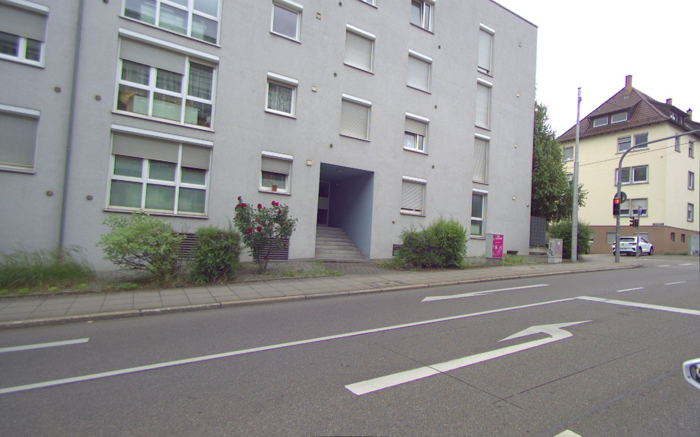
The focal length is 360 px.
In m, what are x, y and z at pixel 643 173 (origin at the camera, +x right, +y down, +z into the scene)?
(26.11, -4.13, 32.21)

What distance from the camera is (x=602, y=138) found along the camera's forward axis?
35.2m

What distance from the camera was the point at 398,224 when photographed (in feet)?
51.4

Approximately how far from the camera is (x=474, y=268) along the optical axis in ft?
42.7

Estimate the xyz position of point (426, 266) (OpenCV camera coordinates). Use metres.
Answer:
(2.65, 1.57, 12.95)

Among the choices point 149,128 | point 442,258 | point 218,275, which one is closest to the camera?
point 218,275

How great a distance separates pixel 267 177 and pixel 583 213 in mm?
35313

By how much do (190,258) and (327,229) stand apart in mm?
7645

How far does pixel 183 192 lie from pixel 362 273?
626 centimetres

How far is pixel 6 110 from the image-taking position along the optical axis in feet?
30.6

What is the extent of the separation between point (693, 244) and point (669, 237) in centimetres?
212

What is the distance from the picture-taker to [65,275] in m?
8.46

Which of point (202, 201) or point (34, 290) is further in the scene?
point (202, 201)

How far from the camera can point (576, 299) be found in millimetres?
7708

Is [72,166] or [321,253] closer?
[72,166]

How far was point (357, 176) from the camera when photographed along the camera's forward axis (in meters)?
16.0

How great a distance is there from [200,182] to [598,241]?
3729 cm

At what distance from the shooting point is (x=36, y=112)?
950 centimetres

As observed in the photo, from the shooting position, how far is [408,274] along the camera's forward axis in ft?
37.2

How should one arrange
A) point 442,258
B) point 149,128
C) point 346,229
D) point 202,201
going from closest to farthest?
point 149,128, point 202,201, point 442,258, point 346,229

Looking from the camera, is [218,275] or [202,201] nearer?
[218,275]

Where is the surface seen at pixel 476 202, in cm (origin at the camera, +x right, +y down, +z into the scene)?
(640, -91, 1862)

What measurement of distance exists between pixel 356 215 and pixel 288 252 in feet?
12.9
